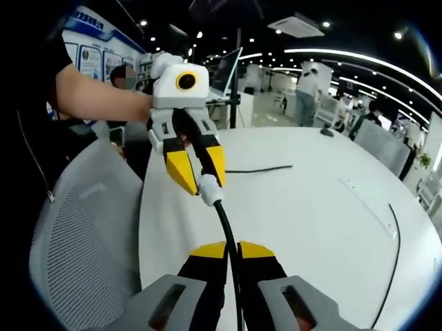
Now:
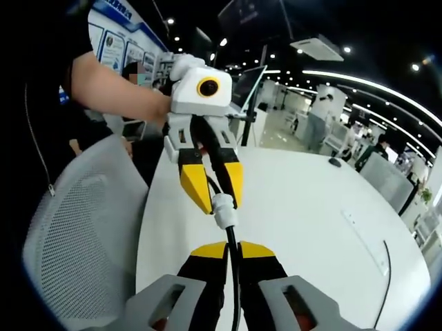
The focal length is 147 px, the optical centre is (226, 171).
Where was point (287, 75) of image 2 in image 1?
[269, 57]
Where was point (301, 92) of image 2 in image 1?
[286, 72]
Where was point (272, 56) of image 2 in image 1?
[251, 40]
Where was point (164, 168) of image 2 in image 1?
[154, 162]
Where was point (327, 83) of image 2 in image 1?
[311, 60]
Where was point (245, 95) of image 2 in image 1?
[225, 80]
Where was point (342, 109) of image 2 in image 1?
[330, 83]
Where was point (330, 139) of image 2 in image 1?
[321, 113]
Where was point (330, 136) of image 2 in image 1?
[320, 110]
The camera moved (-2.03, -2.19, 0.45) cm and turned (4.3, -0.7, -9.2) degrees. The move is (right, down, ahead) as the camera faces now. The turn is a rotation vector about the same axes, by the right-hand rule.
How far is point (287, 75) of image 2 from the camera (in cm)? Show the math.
Same point in image 1: (269, 57)
Lens distortion: too large to triangulate
Estimated depth ~ 458.5 cm
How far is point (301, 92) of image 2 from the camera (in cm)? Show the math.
Same point in image 1: (286, 72)
Lens distortion: too large to triangulate
Estimated depth ~ 473.3 cm
